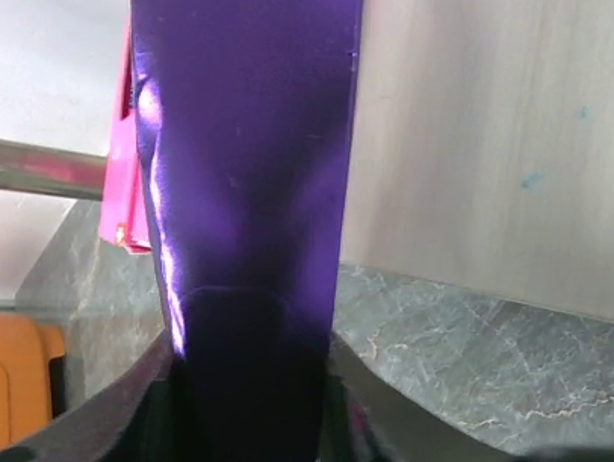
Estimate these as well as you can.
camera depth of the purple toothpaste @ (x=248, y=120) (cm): 10.2
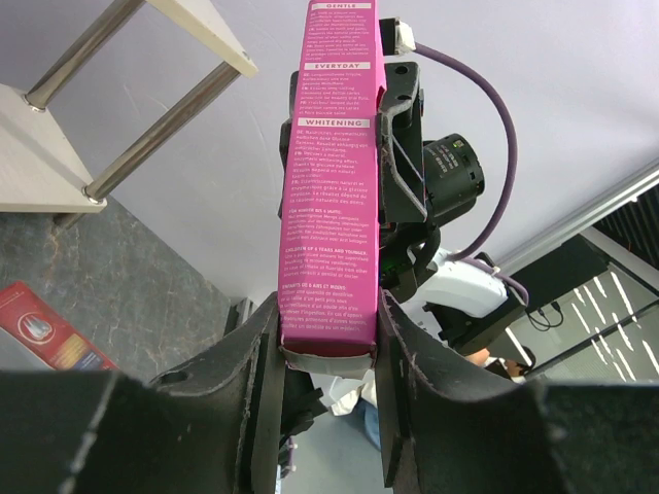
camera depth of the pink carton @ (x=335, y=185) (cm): 13.8
